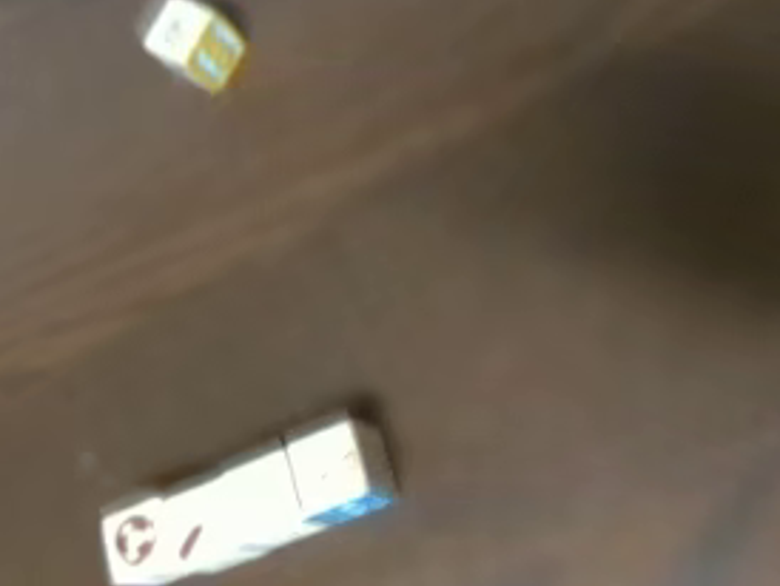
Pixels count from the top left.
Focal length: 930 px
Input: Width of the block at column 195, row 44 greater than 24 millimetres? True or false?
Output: true
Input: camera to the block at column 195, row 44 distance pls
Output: 0.422 metres
